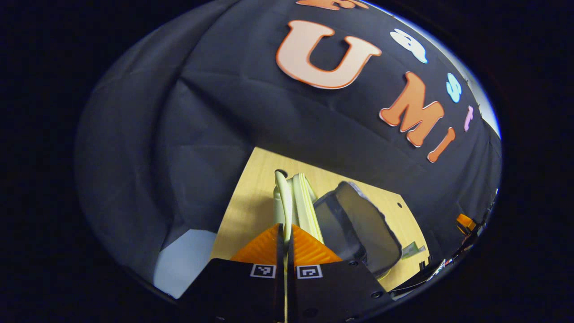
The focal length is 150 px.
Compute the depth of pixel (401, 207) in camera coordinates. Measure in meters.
In this image, the depth of pixel (401, 207) is roughly 0.444 m.
